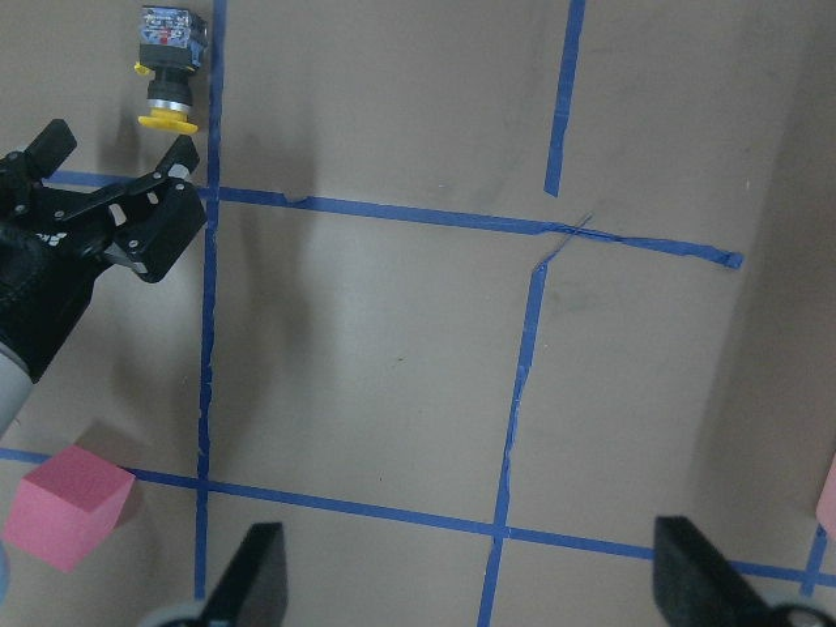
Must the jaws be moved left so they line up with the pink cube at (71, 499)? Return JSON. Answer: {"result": true}
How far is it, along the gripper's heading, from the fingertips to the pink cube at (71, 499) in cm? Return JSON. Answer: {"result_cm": 27.6}
